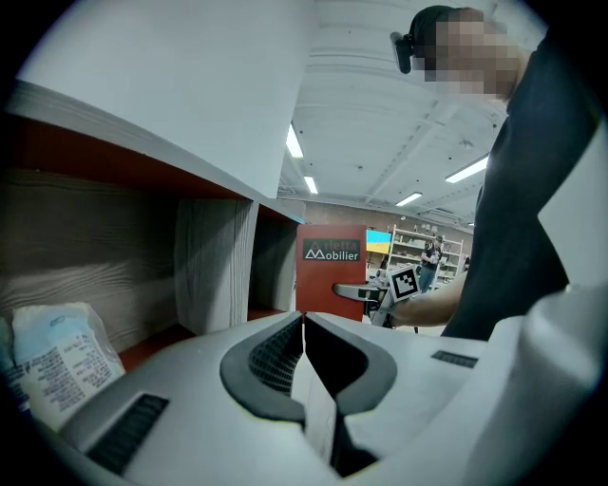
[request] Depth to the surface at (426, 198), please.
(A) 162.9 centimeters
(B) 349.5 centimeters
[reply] B
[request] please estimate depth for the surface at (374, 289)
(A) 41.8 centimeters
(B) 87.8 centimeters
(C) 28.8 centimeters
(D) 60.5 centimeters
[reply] C
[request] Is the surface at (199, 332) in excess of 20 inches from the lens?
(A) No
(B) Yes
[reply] A
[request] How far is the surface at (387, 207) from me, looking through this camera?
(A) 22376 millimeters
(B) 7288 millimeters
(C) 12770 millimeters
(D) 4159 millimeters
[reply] D
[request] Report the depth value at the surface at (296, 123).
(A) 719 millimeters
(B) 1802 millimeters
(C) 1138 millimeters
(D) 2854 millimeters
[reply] B
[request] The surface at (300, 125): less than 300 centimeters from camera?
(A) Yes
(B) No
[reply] A
